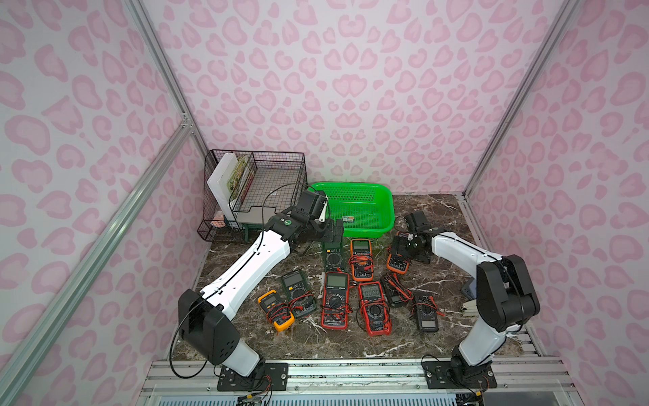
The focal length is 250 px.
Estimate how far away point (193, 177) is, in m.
1.022
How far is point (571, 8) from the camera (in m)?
0.697
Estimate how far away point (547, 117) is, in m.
0.814
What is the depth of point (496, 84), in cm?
87.7
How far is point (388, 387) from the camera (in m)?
0.733
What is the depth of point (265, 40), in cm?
79.0
